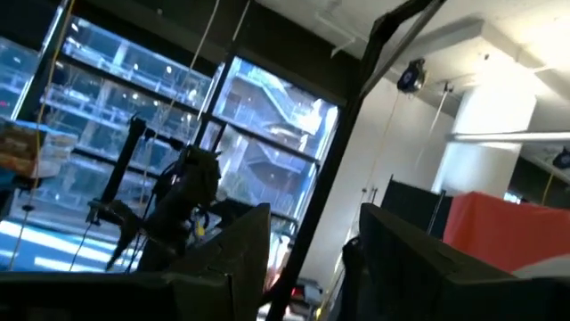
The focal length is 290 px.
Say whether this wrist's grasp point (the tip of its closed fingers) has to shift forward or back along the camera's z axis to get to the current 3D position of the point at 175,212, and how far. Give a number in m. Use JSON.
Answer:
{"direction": "forward", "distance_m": 0.395}

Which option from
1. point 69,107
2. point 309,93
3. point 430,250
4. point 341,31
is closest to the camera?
point 430,250

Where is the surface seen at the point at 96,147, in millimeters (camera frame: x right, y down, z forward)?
(-2097, -175, 3137)

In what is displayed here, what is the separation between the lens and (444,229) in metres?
2.85

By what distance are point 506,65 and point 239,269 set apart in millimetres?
3699

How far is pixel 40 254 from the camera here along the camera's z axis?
95.70 inches

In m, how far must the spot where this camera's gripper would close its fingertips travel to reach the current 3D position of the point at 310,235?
0.71

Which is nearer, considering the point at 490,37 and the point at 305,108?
the point at 490,37

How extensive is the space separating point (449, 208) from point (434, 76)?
1.63m

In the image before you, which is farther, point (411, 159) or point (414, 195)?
point (411, 159)

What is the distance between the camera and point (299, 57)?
372.7 cm

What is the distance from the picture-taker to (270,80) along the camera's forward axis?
12.293 feet

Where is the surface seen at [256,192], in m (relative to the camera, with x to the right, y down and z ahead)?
(-0.417, 0.377, 3.808)

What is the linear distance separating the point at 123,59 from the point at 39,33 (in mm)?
728

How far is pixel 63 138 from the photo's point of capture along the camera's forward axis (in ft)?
7.07

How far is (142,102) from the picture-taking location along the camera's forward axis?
3295 millimetres

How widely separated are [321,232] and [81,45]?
3379 mm

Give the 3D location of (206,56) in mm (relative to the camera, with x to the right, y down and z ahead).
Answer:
(-955, -1251, 3366)

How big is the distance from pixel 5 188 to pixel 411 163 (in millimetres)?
3921

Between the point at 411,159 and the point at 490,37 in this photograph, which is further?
the point at 411,159

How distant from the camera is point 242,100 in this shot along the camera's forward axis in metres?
3.67

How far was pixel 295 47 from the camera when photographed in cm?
370.0

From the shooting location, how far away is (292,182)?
13.020ft

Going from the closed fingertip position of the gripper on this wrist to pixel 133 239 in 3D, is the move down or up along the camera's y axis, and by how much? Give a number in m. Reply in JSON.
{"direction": "down", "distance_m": 0.108}

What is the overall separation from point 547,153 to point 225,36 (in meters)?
4.31

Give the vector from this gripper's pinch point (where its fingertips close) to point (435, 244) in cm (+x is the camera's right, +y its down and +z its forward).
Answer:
(2.7, 0.1, -3.8)

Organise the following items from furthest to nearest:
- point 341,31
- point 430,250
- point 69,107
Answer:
point 341,31, point 69,107, point 430,250
